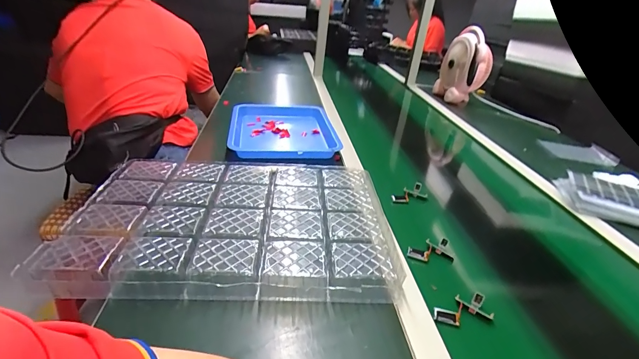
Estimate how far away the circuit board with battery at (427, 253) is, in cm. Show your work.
Endpoints: (407, 256), (451, 254)
Real span ~ 6.9 cm
Span in the image = sqrt((451 - 407)**2 + (256 - 254)**2) = 44 px
Focal length ~ 340 px
Distance = focal length * real span / span in the image = 340 * 6.9 / 44 = 53.3 cm
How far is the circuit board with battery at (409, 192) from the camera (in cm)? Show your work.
Endpoints: (391, 199), (422, 186)
Real span ~ 6.6 cm
Span in the image = sqrt((422 - 391)**2 + (199 - 186)**2) = 34 px
Distance = focal length * real span / span in the image = 340 * 6.6 / 34 = 66.0 cm
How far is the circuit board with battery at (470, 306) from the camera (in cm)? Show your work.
Endpoints: (439, 322), (493, 312)
Real span ~ 6.9 cm
Span in the image = sqrt((493 - 439)**2 + (322 - 312)**2) = 55 px
Distance = focal length * real span / span in the image = 340 * 6.9 / 55 = 42.7 cm
